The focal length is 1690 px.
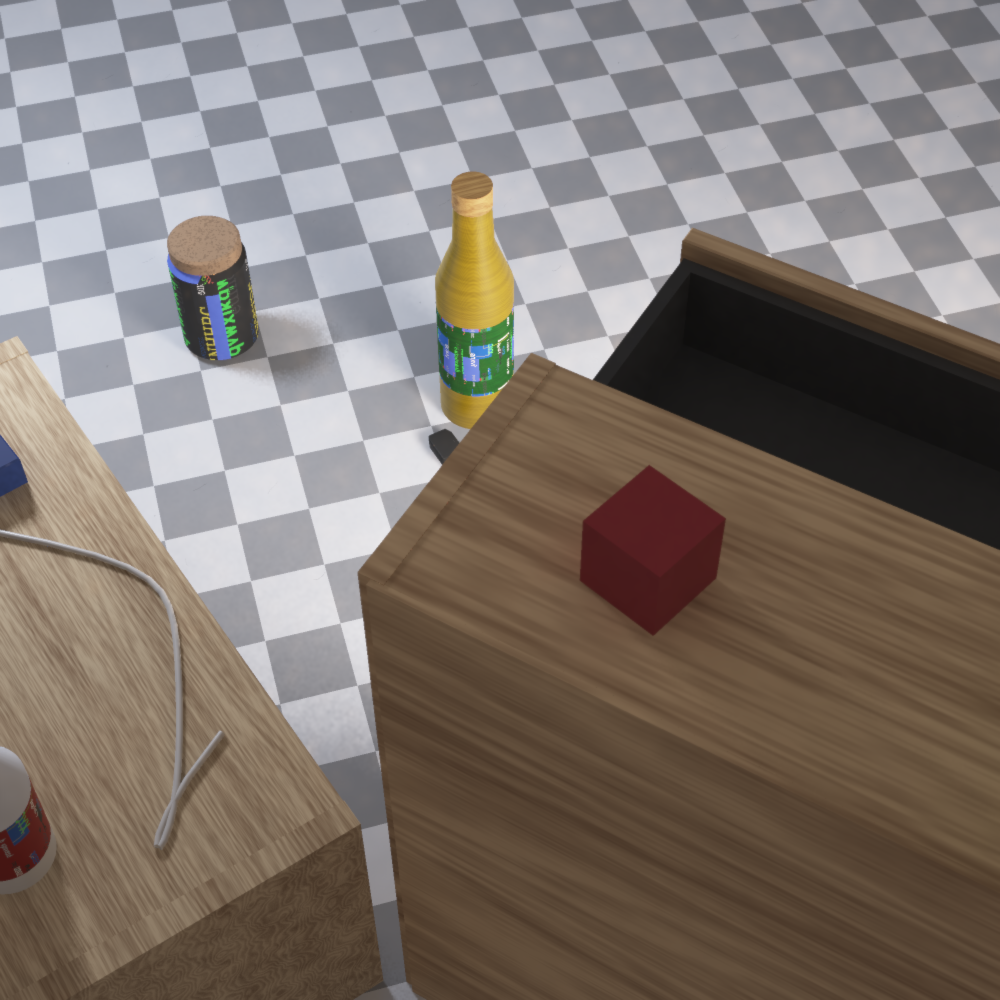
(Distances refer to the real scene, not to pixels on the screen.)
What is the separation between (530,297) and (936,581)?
78.2 centimetres

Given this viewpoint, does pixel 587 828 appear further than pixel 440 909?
No

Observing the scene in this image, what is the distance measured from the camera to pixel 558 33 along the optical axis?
5.589ft

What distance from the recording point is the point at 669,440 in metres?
0.784

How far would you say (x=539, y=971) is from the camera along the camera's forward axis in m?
0.939

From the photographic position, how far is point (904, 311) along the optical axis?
0.858 meters

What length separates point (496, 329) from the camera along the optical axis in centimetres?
129.0

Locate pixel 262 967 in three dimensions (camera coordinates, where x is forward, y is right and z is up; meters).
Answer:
(0.964, -0.135, -0.266)

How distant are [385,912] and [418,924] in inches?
5.03

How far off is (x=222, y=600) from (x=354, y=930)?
13.44 inches

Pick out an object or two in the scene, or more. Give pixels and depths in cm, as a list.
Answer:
- bottle (473, 306): 126.4 cm
- plug (442, 444): 134.9 cm

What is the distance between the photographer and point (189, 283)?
1348mm

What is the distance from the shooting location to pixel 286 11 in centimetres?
172.9

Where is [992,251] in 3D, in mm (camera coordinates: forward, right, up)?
(1500, 436, 220)

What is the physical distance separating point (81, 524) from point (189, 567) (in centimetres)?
24.2

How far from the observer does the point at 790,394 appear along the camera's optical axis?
0.912 meters

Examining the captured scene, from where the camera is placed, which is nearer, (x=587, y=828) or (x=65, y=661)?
(x=587, y=828)

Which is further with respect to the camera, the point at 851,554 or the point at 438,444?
the point at 438,444
